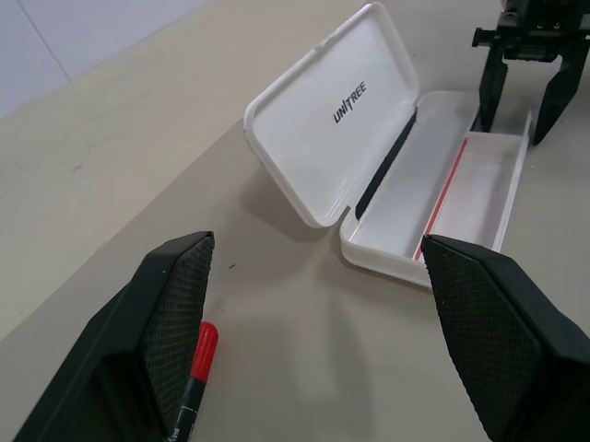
Input: For this photo, is pixel (518, 296) or pixel (55, 75) closer to the camera?
Output: Pixel (518, 296).
Input: For this photo, is pixel (171, 379) or pixel (364, 117) closer to the camera?
Output: Pixel (171, 379).
Input: For this photo, is pixel (509, 272) or pixel (371, 384) closer to the camera?
Output: Pixel (509, 272).
Input: Give me the range from the camera to pixel (465, 279). Give it in cm.
Output: 8.0 cm.
